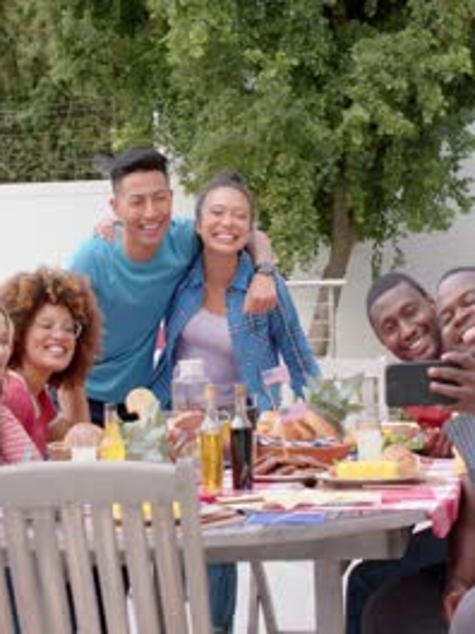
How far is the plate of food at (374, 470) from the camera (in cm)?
372.5
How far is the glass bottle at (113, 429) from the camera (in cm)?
387.7
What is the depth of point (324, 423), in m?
4.355
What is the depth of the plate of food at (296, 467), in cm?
402.3
